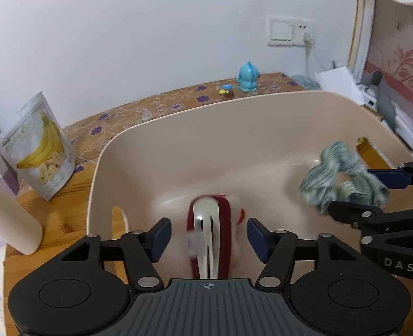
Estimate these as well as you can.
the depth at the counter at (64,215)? About 263 mm.
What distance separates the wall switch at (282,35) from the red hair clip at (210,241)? About 549 mm.
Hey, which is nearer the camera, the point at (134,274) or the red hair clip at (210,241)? The point at (134,274).
